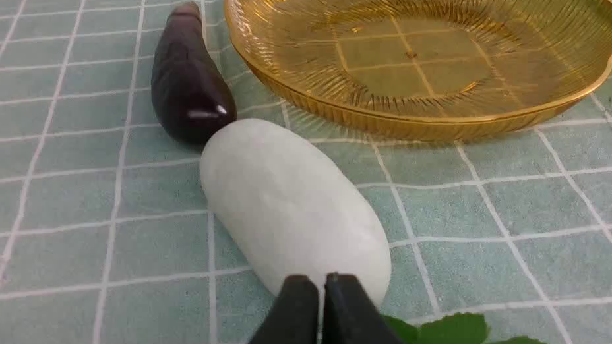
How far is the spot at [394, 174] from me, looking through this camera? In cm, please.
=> The depth is 32.0 centimeters.
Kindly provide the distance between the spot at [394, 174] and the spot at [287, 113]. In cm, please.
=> It's about 7.9 centimeters.
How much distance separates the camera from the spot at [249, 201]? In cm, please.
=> Roughly 25.1 centimeters.
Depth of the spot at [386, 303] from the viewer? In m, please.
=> 0.263 meters from the camera.
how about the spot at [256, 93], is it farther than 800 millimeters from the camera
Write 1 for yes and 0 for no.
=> 0
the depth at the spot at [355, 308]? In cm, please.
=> The depth is 9.9 centimeters.
